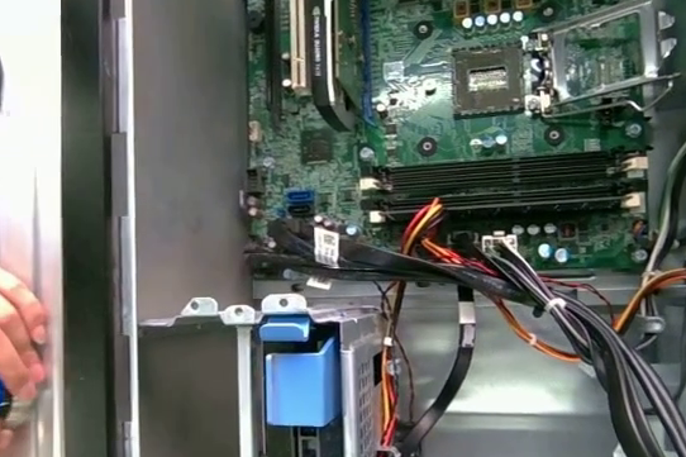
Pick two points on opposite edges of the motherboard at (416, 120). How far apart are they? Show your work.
Actual span ~ 24.6 cm
Endpoints: (249, 118), (648, 123)
Span in the image = sqrt((648 - 249)**2 + (123 - 118)**2) = 399 px
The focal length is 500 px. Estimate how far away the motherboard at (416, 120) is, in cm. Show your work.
Distance = focal length * actual span / span in the image = 500 * 24.6 / 399 = 30.8 cm
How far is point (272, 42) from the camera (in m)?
0.33
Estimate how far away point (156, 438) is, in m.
0.23
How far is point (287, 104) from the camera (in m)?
0.33
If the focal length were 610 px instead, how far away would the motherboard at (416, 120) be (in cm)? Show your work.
Distance = focal length * actual span / span in the image = 610 * 24.6 / 399 = 37.6 cm
